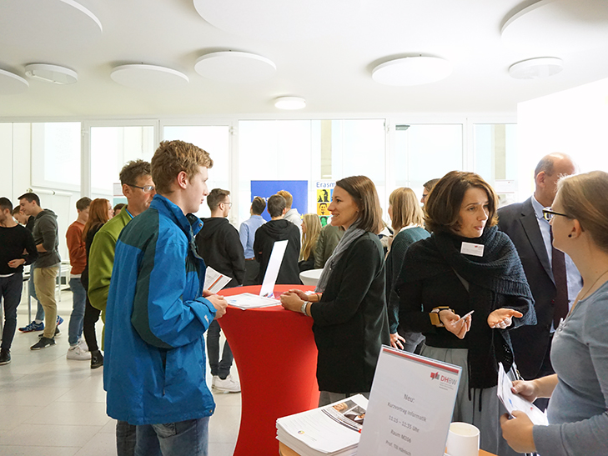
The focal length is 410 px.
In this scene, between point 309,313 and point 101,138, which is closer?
point 309,313

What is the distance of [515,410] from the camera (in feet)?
3.34

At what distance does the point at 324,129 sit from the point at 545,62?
3.42 meters

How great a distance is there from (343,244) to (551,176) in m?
1.29

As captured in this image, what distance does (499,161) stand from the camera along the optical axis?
6.90 meters

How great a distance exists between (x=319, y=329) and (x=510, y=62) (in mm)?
4330

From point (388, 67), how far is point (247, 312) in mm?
3518

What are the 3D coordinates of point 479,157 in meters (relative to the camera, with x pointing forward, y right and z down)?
(6.92, 2.95, -1.19)

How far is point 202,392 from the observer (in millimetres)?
1450

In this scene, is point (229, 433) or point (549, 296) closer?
point (549, 296)

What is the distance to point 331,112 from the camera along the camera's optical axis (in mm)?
6913

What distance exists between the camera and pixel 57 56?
4590 millimetres

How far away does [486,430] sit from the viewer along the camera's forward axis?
1.54 metres

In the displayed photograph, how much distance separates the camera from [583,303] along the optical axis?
39.2 inches

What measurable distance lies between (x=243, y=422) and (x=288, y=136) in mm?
5503

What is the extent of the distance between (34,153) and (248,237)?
20.6 ft

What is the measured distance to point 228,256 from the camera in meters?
3.71

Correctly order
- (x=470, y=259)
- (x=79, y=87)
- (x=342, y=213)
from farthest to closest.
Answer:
(x=79, y=87) > (x=342, y=213) > (x=470, y=259)

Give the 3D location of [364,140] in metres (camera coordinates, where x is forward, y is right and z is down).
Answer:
(7.04, 1.03, -1.49)

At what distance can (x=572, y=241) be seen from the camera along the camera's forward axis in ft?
3.49

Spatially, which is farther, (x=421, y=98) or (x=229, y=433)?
(x=421, y=98)

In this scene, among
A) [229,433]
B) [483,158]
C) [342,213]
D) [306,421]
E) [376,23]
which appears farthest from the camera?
[483,158]

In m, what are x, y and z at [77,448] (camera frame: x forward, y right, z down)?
(2.73, -1.48, 1.45)
